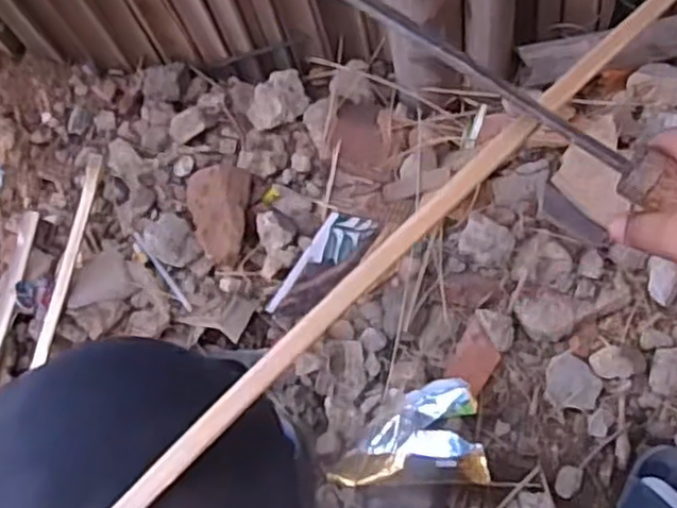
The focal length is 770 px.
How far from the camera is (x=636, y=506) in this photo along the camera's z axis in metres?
0.674

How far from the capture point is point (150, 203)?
0.822 meters

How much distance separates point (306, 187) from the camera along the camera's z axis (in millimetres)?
813

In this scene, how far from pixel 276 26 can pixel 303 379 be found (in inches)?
14.45

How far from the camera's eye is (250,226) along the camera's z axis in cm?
79.8

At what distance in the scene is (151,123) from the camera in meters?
0.841

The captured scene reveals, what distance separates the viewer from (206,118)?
826 mm

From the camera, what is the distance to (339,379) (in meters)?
0.782

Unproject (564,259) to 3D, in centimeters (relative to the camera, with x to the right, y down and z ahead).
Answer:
(22.9, 0.6, 75.7)

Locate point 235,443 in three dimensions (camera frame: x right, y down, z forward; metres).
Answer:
(-0.052, 0.099, 0.410)

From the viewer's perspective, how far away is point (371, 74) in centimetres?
82.7

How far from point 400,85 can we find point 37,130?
1.252ft

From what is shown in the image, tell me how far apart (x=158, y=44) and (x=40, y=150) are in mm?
166

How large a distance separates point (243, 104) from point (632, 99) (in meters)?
0.418

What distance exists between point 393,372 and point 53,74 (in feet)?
1.555

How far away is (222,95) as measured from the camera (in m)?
0.863

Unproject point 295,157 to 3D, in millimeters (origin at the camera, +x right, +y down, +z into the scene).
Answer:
(-42, -102, 824)
